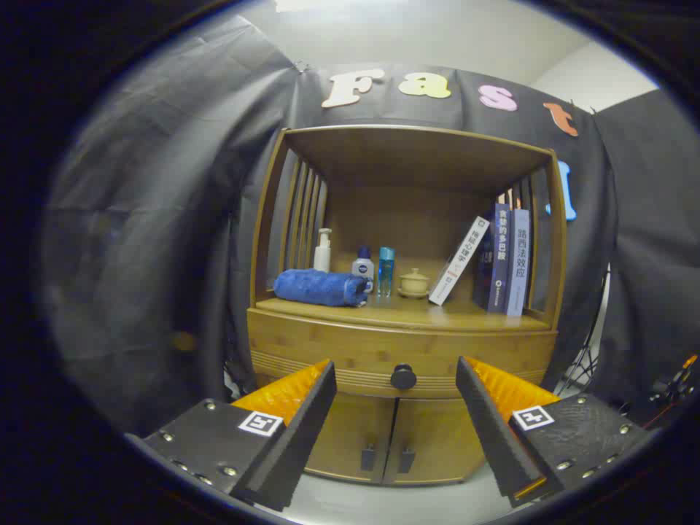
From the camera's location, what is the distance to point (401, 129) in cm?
35.1

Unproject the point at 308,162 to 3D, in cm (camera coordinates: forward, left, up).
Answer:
(53.2, 11.0, 27.8)

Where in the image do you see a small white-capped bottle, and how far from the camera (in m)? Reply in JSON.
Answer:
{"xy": [362, 265], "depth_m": 0.650}

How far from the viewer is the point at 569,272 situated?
609mm

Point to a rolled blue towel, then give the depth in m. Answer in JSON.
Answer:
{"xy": [321, 287], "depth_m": 0.437}

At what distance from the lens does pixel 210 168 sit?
601 mm

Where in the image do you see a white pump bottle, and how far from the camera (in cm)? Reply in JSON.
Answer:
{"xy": [322, 251], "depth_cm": 64.6}

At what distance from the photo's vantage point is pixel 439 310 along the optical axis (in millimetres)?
464

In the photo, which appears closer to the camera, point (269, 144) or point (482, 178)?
point (482, 178)

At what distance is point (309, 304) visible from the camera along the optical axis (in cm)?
44.6

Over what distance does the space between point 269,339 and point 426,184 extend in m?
0.591

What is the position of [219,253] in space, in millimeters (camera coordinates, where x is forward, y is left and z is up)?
(760, 467, 41)

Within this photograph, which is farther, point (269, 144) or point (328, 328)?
point (269, 144)

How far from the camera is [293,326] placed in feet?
1.200

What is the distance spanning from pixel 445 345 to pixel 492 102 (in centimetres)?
115.5

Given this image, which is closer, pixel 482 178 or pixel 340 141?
pixel 340 141

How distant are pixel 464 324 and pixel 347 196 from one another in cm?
56.9

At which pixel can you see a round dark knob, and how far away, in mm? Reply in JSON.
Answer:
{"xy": [403, 377], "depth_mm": 293}

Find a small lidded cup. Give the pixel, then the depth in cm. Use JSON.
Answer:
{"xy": [413, 283], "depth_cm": 58.1}

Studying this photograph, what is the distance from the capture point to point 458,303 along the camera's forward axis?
54.3 cm

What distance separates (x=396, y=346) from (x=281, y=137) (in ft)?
1.595

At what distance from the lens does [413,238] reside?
2.277ft

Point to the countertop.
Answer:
[420,313]
